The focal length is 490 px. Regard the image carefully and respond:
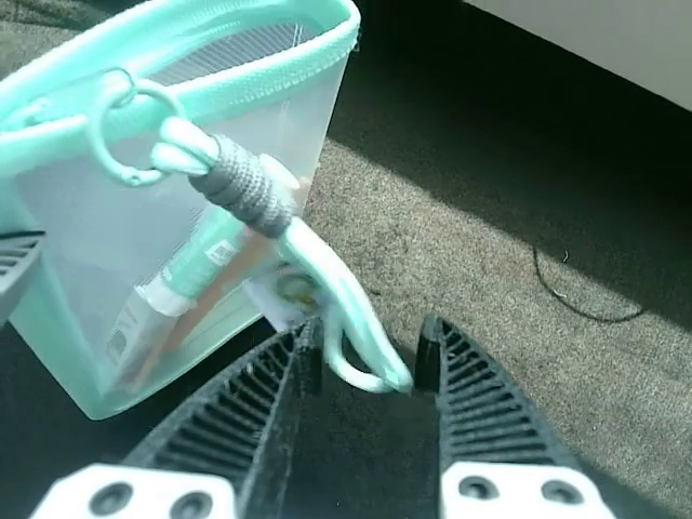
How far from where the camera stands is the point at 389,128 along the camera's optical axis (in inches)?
14.38

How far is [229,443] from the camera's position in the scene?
8.6cm

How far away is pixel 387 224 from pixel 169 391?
0.178 m

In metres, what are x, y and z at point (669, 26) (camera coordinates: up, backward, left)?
(0.163, -0.338, -0.217)

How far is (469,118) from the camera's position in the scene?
36.9cm

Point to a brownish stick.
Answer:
(204, 309)

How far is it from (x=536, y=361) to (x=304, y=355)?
0.804 feet

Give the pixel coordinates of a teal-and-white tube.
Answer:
(194, 271)

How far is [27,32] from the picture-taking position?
38.1cm

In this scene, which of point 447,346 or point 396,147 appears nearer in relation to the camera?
point 447,346

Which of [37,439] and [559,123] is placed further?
[559,123]

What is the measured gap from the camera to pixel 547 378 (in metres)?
0.313

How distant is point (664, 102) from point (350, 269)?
0.915 ft

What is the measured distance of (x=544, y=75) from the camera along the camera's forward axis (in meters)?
0.383

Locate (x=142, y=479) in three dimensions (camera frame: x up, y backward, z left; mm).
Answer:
(-32, -71, 31)

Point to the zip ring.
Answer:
[94, 136]

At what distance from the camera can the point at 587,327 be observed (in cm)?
32.4

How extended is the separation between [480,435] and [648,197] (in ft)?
1.096

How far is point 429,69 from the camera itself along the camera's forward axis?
381 mm

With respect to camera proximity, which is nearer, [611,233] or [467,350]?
[467,350]
